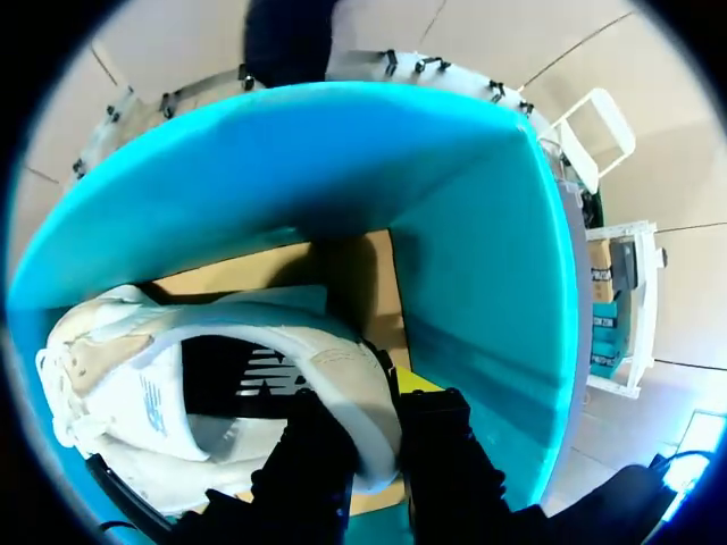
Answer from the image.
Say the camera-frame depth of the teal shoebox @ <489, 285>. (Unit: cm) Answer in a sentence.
The teal shoebox @ <489, 285> has a depth from the camera of 7.8 centimetres.
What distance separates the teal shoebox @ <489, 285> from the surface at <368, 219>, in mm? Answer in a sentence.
The distance separating the teal shoebox @ <489, 285> and the surface at <368, 219> is roughly 80 millimetres.
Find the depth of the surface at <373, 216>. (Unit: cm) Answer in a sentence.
The surface at <373, 216> appears at a camera distance of 12.8 centimetres.
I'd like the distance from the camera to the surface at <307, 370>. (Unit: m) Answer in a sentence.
The distance from the camera to the surface at <307, 370> is 0.067 metres.
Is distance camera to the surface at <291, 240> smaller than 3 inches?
no
